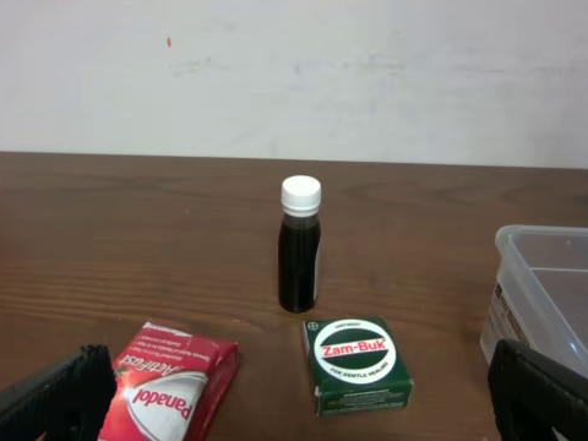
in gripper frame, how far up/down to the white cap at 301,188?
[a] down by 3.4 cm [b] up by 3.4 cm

a

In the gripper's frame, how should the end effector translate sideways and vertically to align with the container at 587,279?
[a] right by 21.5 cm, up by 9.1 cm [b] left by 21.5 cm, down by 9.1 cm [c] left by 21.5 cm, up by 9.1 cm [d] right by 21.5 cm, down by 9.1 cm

d

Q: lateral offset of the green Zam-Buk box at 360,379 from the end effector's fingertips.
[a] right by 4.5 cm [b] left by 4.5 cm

a

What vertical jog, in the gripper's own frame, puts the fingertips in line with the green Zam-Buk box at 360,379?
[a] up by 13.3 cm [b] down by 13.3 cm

b

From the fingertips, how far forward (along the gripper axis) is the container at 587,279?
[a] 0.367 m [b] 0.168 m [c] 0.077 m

b

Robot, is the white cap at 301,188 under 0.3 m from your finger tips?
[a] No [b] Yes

b

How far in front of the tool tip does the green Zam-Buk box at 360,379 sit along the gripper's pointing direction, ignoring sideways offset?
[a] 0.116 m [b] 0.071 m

a

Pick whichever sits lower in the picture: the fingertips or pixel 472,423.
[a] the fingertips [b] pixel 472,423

b

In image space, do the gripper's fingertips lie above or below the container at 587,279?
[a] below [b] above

a

